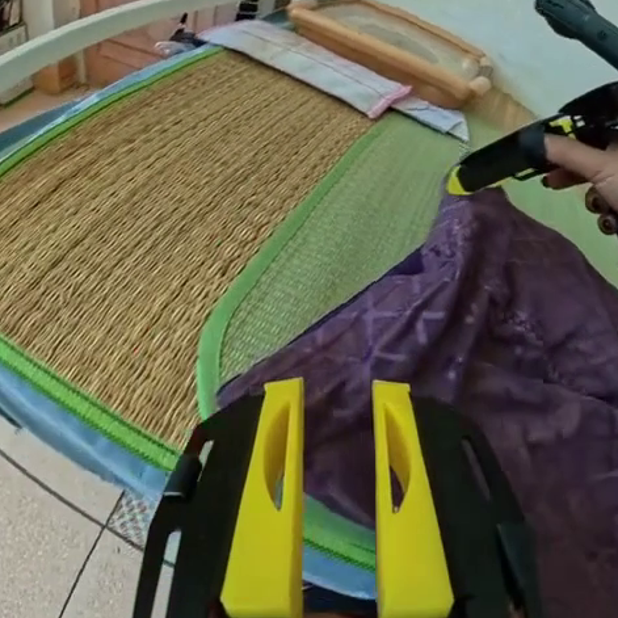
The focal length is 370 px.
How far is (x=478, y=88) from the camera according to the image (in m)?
0.69

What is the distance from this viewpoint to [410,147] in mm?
587

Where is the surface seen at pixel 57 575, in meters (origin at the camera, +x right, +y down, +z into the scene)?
(-0.667, 0.615, 0.641)

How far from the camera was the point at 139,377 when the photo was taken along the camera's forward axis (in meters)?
0.27

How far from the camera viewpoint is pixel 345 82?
2.041 ft

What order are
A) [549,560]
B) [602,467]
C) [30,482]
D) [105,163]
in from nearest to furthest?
[549,560] < [602,467] < [105,163] < [30,482]

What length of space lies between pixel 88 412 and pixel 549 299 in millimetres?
523

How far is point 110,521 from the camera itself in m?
0.74

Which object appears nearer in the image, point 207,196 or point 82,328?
point 82,328

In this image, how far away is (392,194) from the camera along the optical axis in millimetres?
490

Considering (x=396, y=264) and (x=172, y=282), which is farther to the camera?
(x=396, y=264)

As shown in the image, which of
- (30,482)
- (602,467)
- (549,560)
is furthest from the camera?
(30,482)

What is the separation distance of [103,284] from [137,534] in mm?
749

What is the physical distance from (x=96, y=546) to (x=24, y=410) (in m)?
0.68

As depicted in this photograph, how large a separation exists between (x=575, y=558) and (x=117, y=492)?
37.50 inches

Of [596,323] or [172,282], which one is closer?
[172,282]

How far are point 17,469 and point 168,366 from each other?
0.90 m

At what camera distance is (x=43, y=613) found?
576mm

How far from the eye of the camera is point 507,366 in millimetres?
349

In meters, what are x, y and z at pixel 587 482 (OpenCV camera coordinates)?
(0.298, 0.169, 0.291)

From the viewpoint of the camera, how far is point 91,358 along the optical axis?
266 millimetres

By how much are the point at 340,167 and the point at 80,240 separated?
330mm

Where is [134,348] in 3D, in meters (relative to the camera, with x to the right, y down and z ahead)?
(-0.141, 0.026, 0.282)
